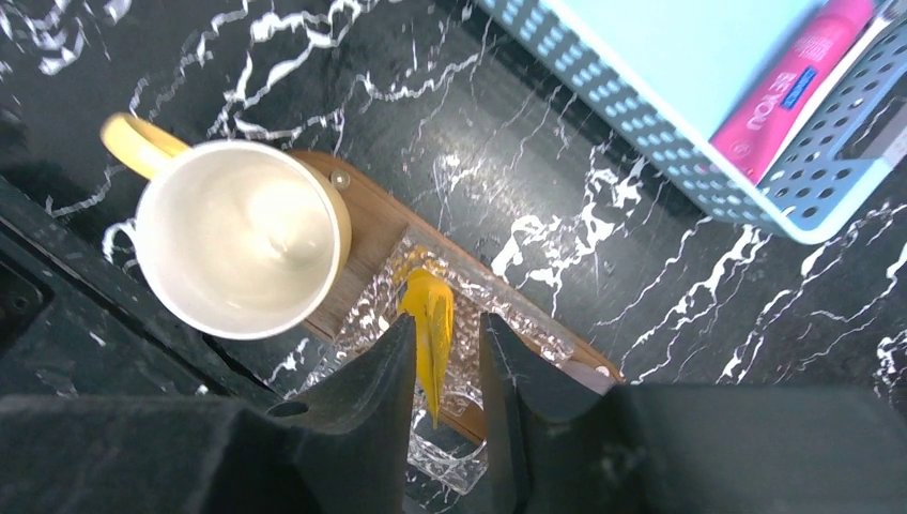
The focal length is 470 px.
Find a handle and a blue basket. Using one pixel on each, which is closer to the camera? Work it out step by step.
Handle: at (140, 144), depth ≈ 18.7 cm
Blue basket: at (814, 190), depth ≈ 28.1 cm
Depths: 18.7 < 28.1
Closer: handle
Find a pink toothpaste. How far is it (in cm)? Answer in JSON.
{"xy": [748, 138], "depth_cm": 30.9}
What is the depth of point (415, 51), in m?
0.31
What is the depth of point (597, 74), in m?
0.27
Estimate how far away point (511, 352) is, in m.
0.10
